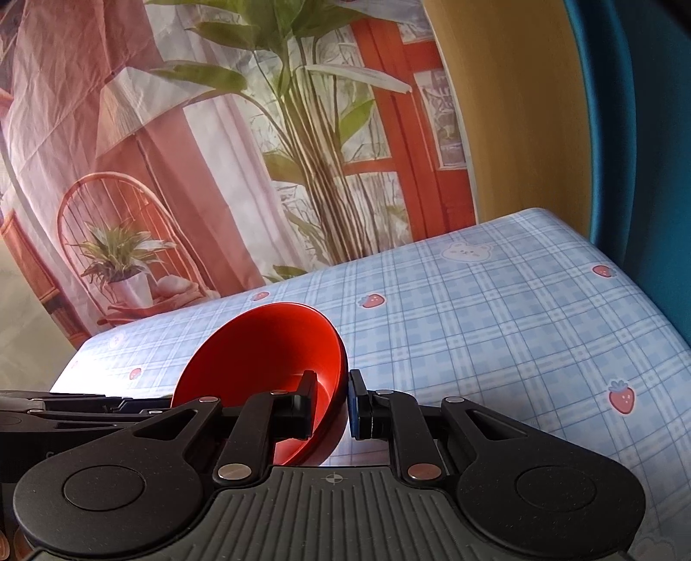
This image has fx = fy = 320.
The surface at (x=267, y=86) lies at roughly 387 millimetres from the camera.
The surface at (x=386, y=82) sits 364 millimetres from the camera.
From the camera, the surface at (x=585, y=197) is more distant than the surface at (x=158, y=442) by 360 millimetres.
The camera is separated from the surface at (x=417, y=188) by 445 millimetres.
